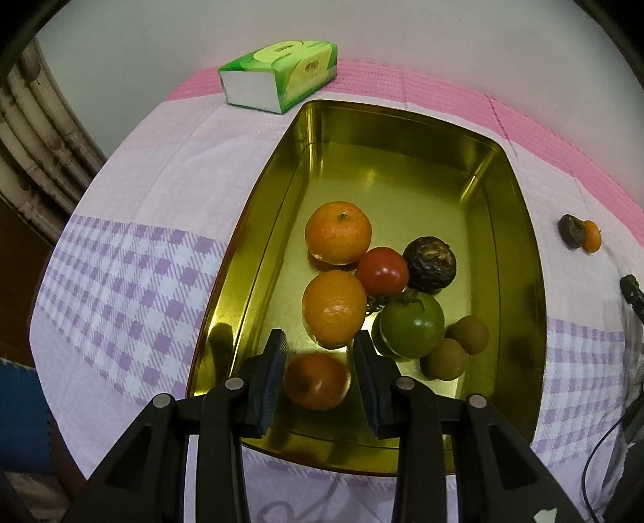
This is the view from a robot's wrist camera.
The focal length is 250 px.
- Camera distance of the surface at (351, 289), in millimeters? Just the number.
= 128
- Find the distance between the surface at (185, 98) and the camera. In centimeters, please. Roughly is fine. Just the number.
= 29
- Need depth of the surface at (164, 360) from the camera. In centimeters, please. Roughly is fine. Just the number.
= 14
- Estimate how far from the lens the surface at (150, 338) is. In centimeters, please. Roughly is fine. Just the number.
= 14
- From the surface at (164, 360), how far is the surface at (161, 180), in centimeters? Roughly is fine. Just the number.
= 18
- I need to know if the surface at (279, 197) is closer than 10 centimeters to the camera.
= no
